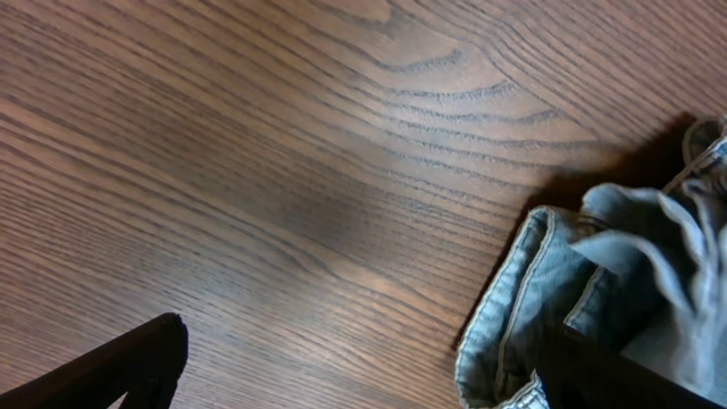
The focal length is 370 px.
Which sits further from the lens, the spot at pixel (32,330) or the spot at pixel (91,85)?
spot at pixel (32,330)
For the log: distance between the spot at pixel (91,85) and the spot at pixel (27,27) (millimeters)? Number only.
32
How far does the camera sit from the spot at pixel (227,46) (millimeters)? Number only.
171
